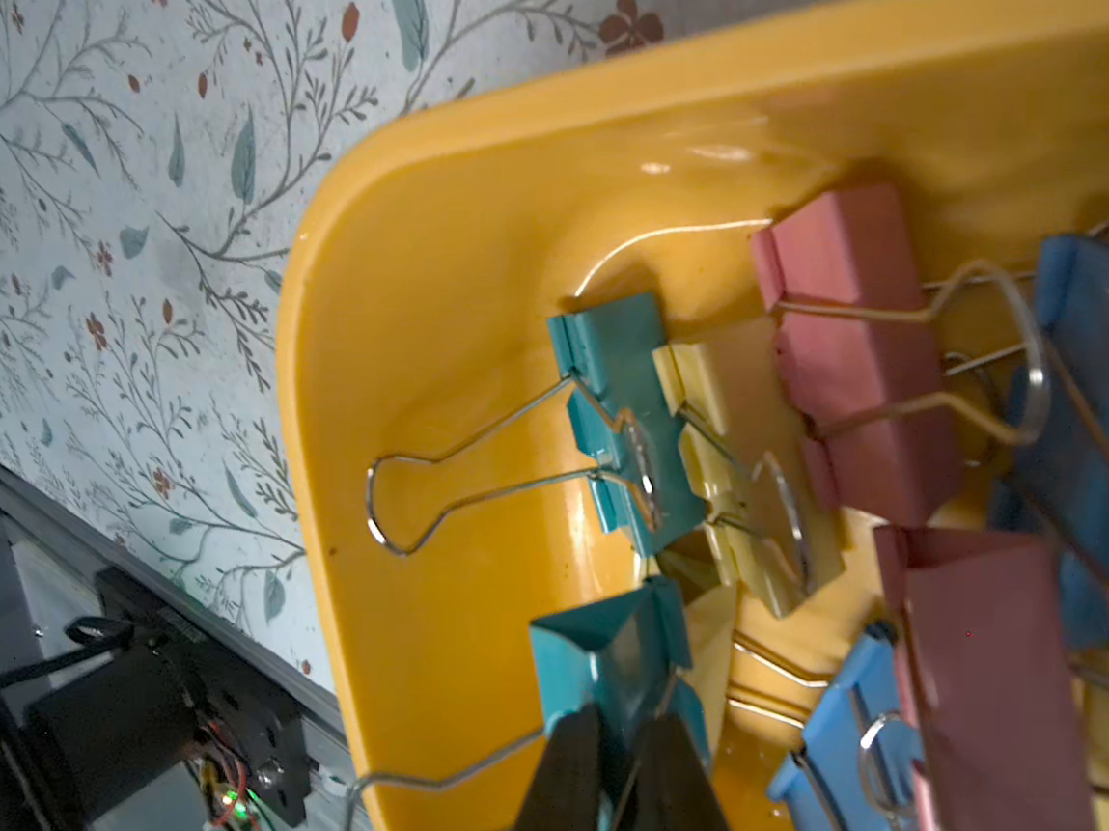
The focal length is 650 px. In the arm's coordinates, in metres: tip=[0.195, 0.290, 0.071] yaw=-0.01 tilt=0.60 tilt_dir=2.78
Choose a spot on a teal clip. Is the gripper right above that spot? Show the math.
Teal clip: pixel (610, 643)
Spot straight below the gripper: (743, 604)
Error right in the image ≈ -0.001 m
Error up in the image ≈ 0.019 m, after correcting for the viewing angle (in raw pixels, the point is below the landing spot)
Image right, in the arm's axes = (cos(yaw), sin(yaw)) = (cos(-0.01), sin(-0.01)) = (1.000, -0.010)
Image up, in the arm's axes = (-sin(yaw), cos(yaw)) = (0.010, 1.000)
Move = error right * image right + error up * image up = -0.001 * (1.000, -0.010) + 0.019 * (0.010, 1.000) = (-0.001, 0.019) m
Target = tip + move = (0.195, 0.290) + (-0.001, 0.019) = (0.194, 0.309) m
Distance to move = sqrt((-0.001)^2 + 0.019^2) = 0.019 m
Lined up (within 0.02 m)? 0.019 < 0.02, so yes
